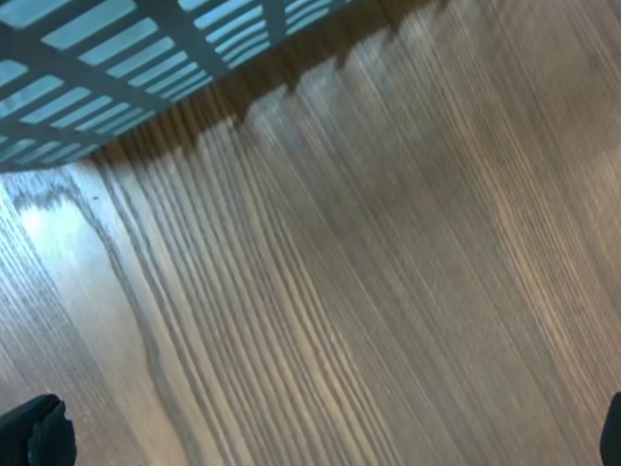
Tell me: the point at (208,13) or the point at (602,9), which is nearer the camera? the point at (208,13)
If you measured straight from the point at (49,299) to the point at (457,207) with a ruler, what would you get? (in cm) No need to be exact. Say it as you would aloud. twenty-seven centimetres
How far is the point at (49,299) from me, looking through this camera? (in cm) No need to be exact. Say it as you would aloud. thirty-five centimetres
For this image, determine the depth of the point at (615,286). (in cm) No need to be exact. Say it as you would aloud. thirty-four centimetres
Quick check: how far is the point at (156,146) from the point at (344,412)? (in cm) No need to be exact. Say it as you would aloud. twenty-one centimetres
